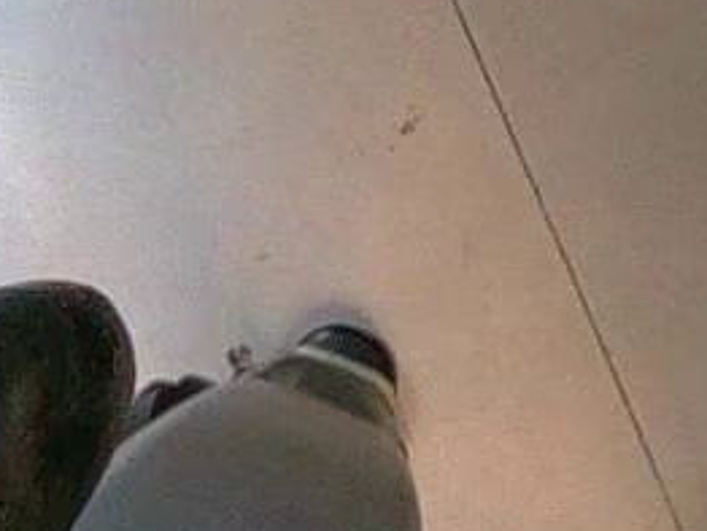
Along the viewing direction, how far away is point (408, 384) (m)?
Roughly 0.635 metres.
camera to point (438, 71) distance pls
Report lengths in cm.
Roughly 61.5 centimetres.
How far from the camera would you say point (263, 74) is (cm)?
Roughly 62.0 centimetres.
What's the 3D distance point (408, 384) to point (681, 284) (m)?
Roughly 0.168 metres.
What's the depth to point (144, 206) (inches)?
Roughly 24.8 inches.
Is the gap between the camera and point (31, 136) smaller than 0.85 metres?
Yes.
